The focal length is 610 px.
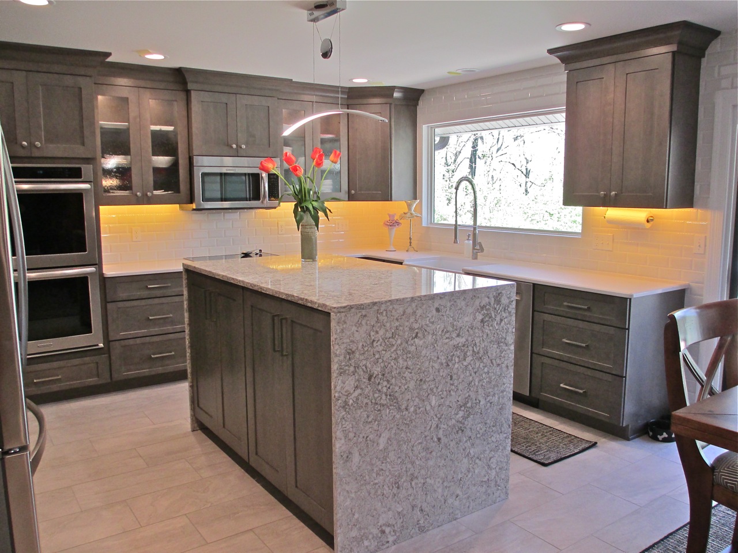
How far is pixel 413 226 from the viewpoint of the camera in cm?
588

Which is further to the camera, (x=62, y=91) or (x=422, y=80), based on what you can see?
(x=422, y=80)

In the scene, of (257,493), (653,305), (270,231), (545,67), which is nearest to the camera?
(257,493)

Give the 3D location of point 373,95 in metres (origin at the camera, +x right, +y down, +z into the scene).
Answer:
(0.04, -1.61, 5.40)

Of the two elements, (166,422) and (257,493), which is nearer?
(257,493)

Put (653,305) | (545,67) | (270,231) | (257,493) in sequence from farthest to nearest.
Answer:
(270,231) → (545,67) → (653,305) → (257,493)

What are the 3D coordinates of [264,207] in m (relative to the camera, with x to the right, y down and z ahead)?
(-0.87, -0.58, 5.06)

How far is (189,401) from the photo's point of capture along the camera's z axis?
12.3 ft

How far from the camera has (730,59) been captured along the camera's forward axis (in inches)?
135

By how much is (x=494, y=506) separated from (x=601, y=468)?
732 millimetres

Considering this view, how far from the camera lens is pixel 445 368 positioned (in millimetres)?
2508

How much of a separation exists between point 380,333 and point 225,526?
44.8 inches

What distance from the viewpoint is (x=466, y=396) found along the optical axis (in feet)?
8.50

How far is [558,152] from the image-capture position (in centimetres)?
452

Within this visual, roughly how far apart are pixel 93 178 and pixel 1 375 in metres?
3.48

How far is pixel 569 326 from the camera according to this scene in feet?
12.1

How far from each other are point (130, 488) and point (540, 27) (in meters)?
3.27

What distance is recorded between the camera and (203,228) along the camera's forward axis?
5172mm

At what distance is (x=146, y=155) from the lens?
4531 mm

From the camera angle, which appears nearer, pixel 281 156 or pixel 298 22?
pixel 298 22

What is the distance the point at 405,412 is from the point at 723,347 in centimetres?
119

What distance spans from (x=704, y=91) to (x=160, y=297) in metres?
3.81

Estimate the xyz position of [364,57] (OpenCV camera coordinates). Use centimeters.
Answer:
(-3, -149, 412)
